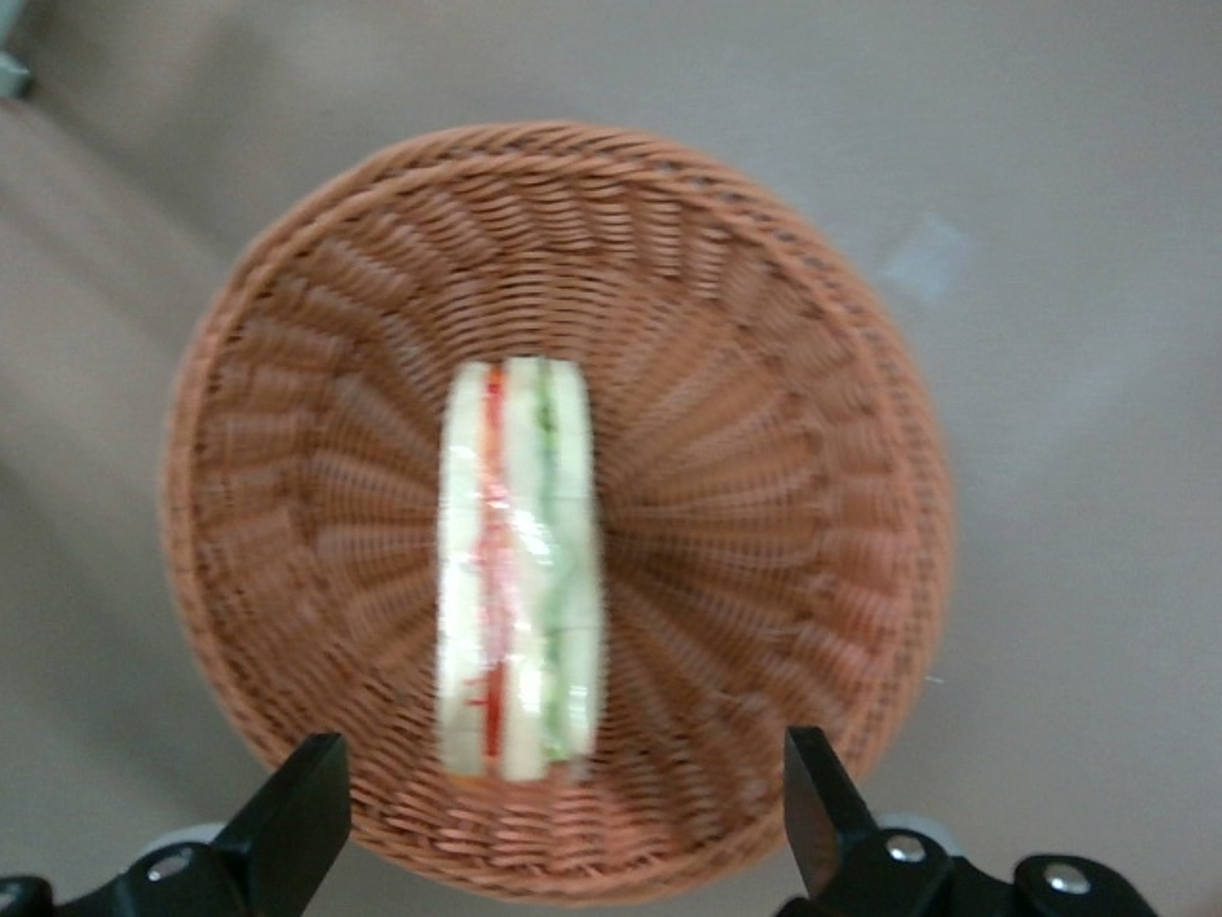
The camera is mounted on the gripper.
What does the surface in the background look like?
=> Plain and greyish
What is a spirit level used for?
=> It is used to check whether a surface is perfectly horizontal or vertical.
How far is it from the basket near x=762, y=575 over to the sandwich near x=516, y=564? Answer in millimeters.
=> 116
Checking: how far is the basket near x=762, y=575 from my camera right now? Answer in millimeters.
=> 300
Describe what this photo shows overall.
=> A round, reddish-brown wicker basket is seen from above, with a wrapped white-bread sandwich with red and green fillings lying in it. Two black gripper fingers reach in from the bottom corners. The surface around the basket is plain and greyish.
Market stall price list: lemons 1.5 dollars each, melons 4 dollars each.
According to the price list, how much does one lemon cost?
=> 1.5 dollars
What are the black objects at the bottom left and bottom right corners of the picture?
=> They are the fingers of a gripper.
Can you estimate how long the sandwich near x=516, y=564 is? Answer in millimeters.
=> 139
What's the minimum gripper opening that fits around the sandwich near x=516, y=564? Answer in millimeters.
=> 51
